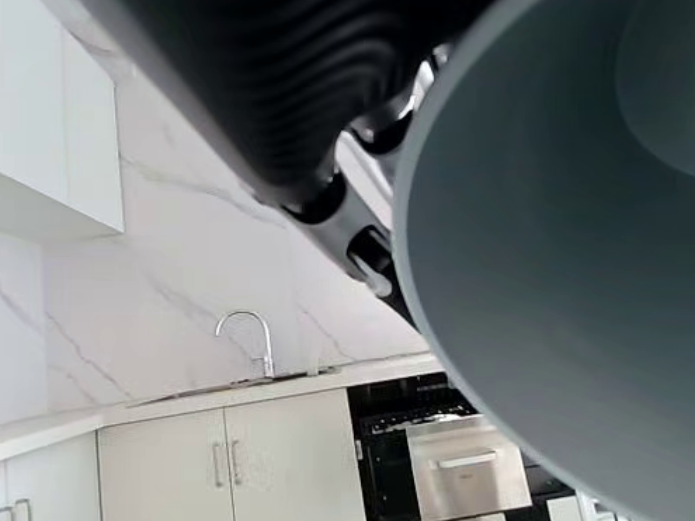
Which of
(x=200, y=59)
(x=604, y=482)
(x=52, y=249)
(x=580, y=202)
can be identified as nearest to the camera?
(x=200, y=59)

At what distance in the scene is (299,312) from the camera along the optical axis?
1.49 metres

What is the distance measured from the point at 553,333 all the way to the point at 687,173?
0.274 ft

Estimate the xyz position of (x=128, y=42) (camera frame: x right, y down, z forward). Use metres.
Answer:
(-0.031, -0.031, 0.065)

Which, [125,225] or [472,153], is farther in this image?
[125,225]

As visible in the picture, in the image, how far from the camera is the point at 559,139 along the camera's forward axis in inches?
5.42

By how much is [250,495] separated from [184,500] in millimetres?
203

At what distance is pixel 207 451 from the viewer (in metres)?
1.41

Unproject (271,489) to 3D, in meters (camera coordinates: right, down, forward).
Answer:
(-0.236, 0.718, 1.384)

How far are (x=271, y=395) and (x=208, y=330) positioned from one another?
333 millimetres

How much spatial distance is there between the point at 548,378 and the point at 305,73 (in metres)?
0.10

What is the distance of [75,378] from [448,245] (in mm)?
1612

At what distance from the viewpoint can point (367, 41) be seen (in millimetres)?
71

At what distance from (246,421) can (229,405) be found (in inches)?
4.09

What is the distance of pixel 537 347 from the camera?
4.75 inches

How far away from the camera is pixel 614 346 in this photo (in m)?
0.13

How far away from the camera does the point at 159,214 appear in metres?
1.45

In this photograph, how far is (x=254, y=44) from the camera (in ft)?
0.22

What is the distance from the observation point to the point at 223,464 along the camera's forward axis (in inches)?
55.10

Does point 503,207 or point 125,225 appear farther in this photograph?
point 125,225

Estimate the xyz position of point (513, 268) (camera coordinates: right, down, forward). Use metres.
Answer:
(0.048, 0.002, 0.126)

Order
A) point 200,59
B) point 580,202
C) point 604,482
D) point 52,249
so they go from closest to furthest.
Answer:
point 200,59
point 604,482
point 580,202
point 52,249

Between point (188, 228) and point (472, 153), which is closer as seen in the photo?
point (472, 153)
